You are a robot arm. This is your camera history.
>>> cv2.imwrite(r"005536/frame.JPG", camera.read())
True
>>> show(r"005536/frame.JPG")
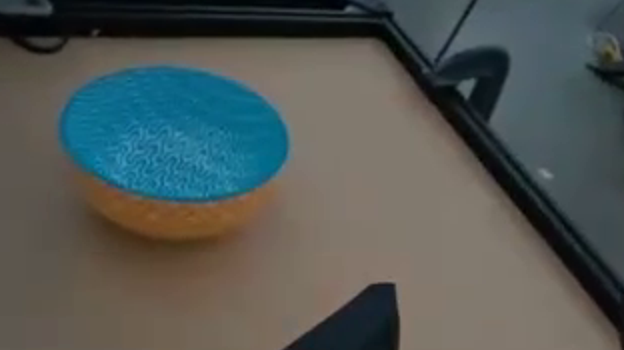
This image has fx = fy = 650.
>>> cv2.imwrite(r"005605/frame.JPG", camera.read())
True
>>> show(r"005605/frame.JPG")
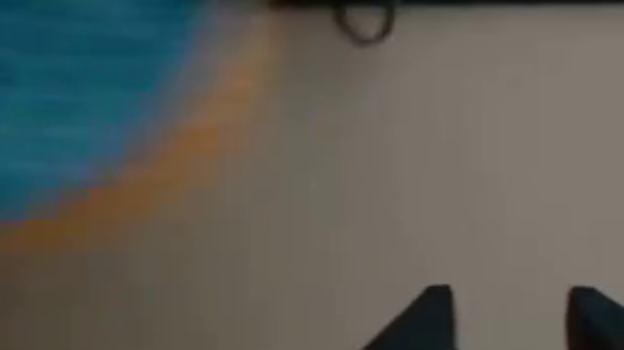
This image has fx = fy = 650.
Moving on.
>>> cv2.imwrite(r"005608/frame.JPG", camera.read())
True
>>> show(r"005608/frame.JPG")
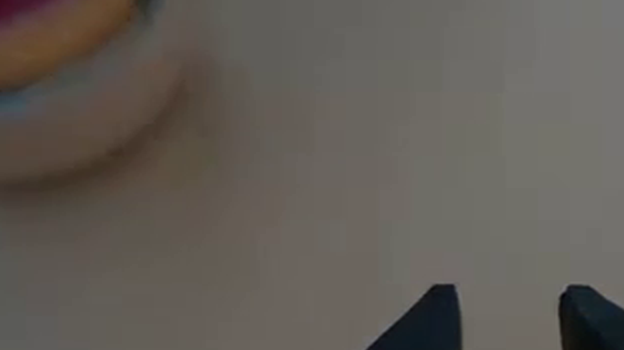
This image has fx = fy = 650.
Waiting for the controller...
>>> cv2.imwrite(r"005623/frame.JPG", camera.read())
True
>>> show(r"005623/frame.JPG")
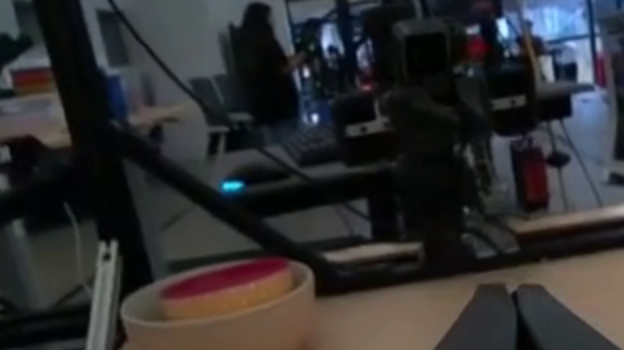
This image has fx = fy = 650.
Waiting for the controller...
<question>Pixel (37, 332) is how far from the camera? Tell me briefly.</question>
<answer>About 81.8 centimeters from the camera.</answer>
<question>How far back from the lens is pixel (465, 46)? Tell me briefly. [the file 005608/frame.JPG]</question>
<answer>That's 38.8 centimeters.</answer>
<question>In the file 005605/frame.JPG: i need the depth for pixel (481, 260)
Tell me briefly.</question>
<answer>It's 31.9 centimeters away.</answer>
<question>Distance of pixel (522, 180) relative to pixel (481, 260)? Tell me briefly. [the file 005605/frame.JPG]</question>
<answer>Roughly 6.6 centimeters.</answer>
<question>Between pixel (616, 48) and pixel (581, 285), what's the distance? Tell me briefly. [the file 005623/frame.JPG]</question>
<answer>approx 231.0 centimeters</answer>
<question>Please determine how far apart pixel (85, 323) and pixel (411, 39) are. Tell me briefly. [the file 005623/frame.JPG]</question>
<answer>I'd say 50.2 centimeters.</answer>
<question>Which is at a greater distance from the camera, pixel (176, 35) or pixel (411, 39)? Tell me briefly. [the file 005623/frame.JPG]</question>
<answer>My answer is pixel (176, 35).</answer>
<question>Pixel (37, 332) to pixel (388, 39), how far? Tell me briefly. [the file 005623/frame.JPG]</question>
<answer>Approximately 53.5 centimeters.</answer>
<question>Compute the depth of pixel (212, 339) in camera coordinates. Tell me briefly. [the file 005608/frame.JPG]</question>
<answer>Depth: 29.9 centimeters.</answer>
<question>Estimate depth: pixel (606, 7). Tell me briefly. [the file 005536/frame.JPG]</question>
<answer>Roughly 317.3 centimeters.</answer>
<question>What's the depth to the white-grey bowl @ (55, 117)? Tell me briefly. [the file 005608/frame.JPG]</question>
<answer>31.4 centimeters from the camera.</answer>
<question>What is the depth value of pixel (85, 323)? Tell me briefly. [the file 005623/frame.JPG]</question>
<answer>About 80.2 centimeters.</answer>
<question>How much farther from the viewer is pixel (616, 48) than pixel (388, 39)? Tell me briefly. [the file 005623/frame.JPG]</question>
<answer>I'd say 198.0 centimeters.</answer>
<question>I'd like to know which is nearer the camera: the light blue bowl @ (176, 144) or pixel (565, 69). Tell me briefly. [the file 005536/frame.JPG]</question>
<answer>The nearer one is the light blue bowl @ (176, 144).</answer>
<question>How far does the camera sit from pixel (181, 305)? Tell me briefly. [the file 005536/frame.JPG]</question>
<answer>Roughly 36.0 centimeters from the viewpoint.</answer>
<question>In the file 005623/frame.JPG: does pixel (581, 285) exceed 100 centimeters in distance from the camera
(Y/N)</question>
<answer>N</answer>
